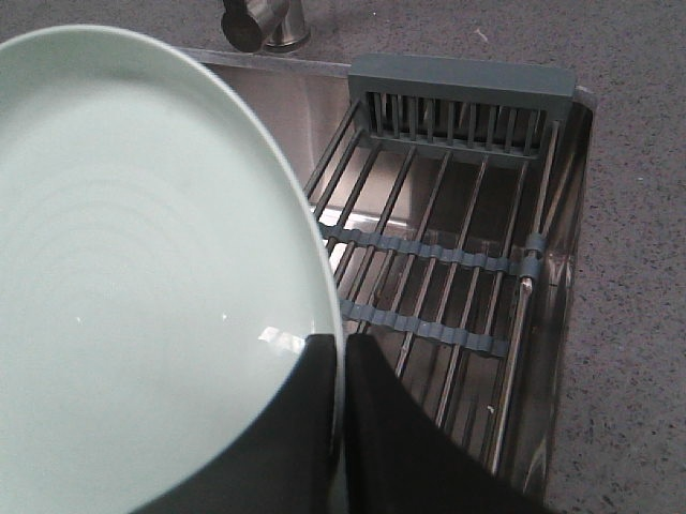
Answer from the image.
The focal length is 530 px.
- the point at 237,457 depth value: 7 centimeters
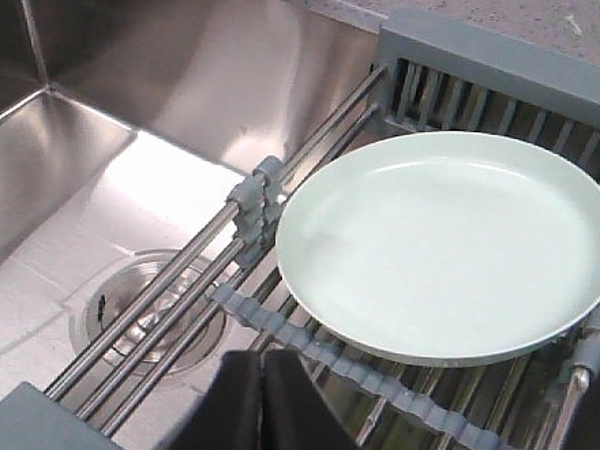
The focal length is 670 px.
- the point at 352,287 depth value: 39 centimeters
